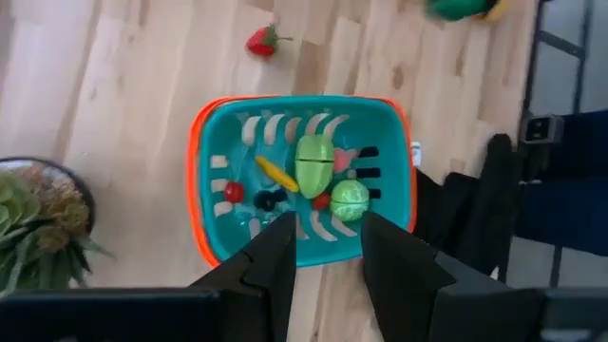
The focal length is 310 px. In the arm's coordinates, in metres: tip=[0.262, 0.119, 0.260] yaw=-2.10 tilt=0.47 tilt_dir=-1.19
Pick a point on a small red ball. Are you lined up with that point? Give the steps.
Small red ball: at (233, 190)
Spot straight below the gripper: (246, 194)
Error right in the image ≈ -0.017 m
Error up in the image ≈ 0.006 m
Image right, in the arm's axes = (cos(yaw), sin(yaw)) = (cos(-2.10), sin(-2.10)) = (-0.505, -0.863)
Image up, in the arm's axes = (-sin(yaw), cos(yaw)) = (0.863, -0.505)
Move = error right × image right + error up × image up = -0.017 × (-0.505, -0.863) + 0.006 × (0.863, -0.505) = (0.014, 0.012) m
New position = tip + move = (0.262, 0.119) + (0.014, 0.012) = (0.276, 0.131) m
Length of the move = √(0.014² + 0.012²) = 0.018 m
Lined up (within 0.02 m)? 0.018 < 0.02, so yes
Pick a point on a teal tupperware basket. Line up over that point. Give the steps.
Teal tupperware basket: at (245, 127)
Spot straight below the gripper: (246, 194)
Error right in the image ≈ -0.002 m
Error up in the image ≈ 0.081 m
Image right, in the arm's axes = (cos(yaw), sin(yaw)) = (cos(-2.10), sin(-2.10)) = (-0.505, -0.863)
Image up, in the arm's axes = (-sin(yaw), cos(yaw)) = (0.863, -0.505)
Move = error right × image right + error up × image up = -0.002 × (-0.505, -0.863) + 0.081 × (0.863, -0.505) = (0.071, -0.039) m
New position = tip + move = (0.262, 0.119) + (0.071, -0.039) = (0.333, 0.080) m
Length of the move = √(0.071² + (-0.039)²) = 0.081 m
Lined up before the move (within 0.02 m)? 0.081 ≥ 0.02, so no
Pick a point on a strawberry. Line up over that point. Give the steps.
Strawberry: at (262, 42)
Spot straight below the gripper: (246, 194)
Error right in the image ≈ 0.016 m
Error up in the image ≈ 0.177 m
Image right, in the arm's axes = (cos(yaw), sin(yaw)) = (cos(-2.10), sin(-2.10)) = (-0.505, -0.863)
Image up, in the arm's axes = (-sin(yaw), cos(yaw)) = (0.863, -0.505)
Move = error right × image right + error up × image up = 0.016 × (-0.505, -0.863) + 0.177 × (0.863, -0.505) = (0.145, -0.103) m
New position = tip + move = (0.262, 0.119) + (0.145, -0.103) = (0.407, 0.016) m
Length of the move = √(0.145² + (-0.103)²) = 0.178 m
Lined up before the move (within 0.02 m)? 0.178 ≥ 0.02, so no
